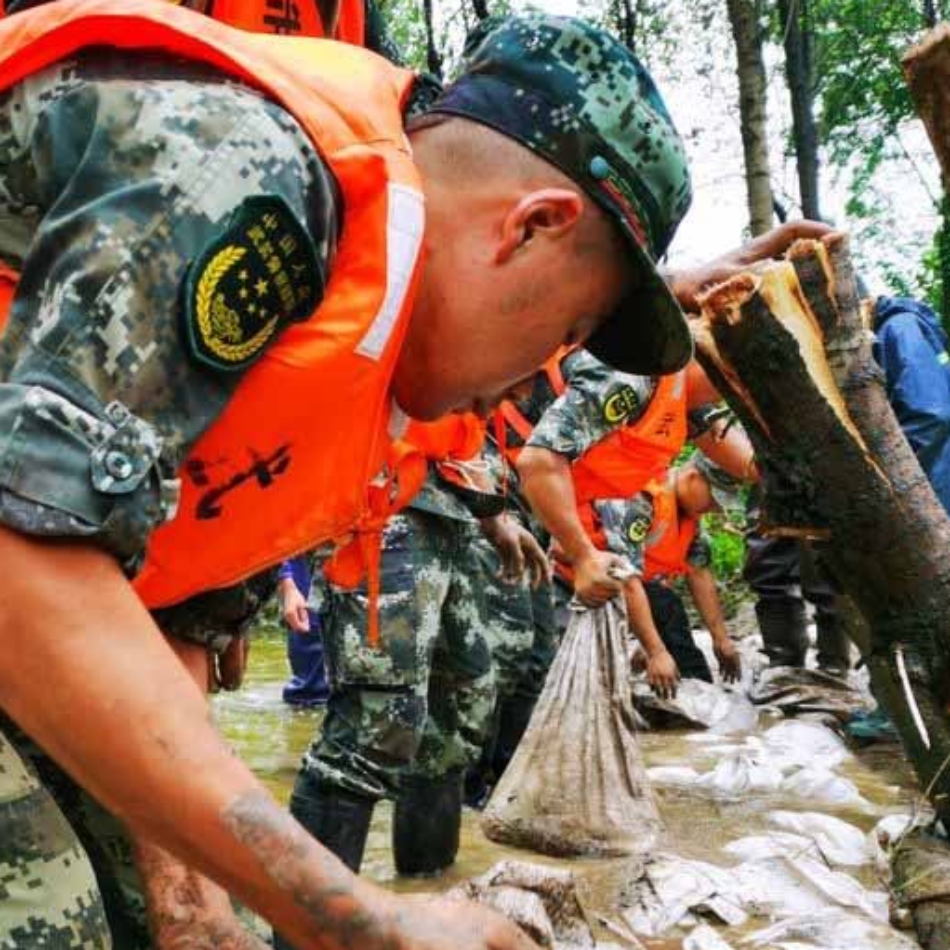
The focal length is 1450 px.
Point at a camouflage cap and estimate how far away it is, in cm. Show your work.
Pixel: (592, 151)
Edge pixels: (521, 10), (688, 359)
Span in pixels = sqrt((688 - 521)^2 + (359 - 10)^2) = 387 px
Real span ≈ 29.8 cm
Distance = focal length * real span / span in pixels = 1450 * 29.8 / 387 = 111.7 cm
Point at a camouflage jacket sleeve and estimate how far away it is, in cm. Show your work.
Pixel: (116, 283)
Edge pixels: (49, 532), (171, 64)
Span in pixels = sqrt((171 - 49)^2 + (532 - 64)^2) = 484 px
Real span ≈ 32.5 cm
Distance = focal length * real span / span in pixels = 1450 * 32.5 / 484 = 97.4 cm
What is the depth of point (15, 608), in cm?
96.2
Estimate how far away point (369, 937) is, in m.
0.983
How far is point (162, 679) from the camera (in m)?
0.971
